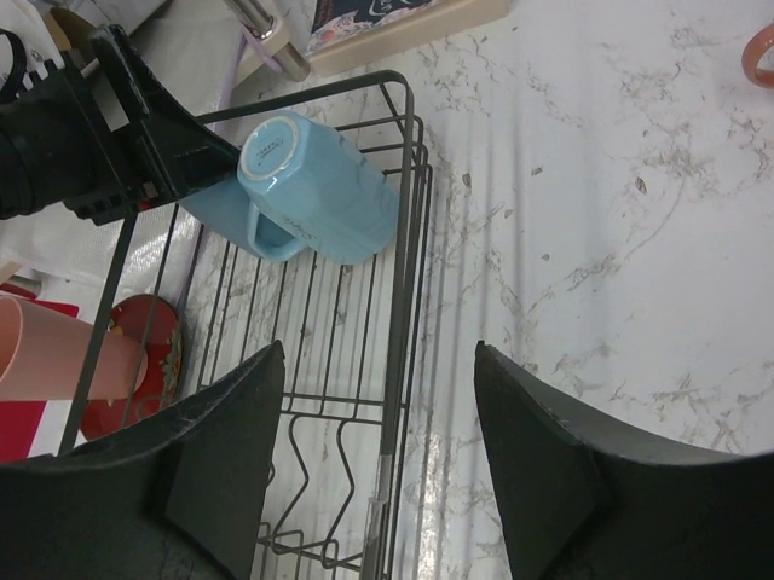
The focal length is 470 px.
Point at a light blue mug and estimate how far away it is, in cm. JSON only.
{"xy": [305, 190], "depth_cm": 29.9}
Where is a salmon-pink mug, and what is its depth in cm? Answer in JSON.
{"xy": [754, 53], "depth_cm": 26.4}
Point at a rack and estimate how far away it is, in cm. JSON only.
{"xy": [345, 320], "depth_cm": 40.1}
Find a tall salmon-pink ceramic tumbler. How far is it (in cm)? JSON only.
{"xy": [44, 343], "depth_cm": 38.0}
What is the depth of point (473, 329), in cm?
35.0
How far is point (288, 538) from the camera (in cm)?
36.4
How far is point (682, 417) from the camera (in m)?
0.278
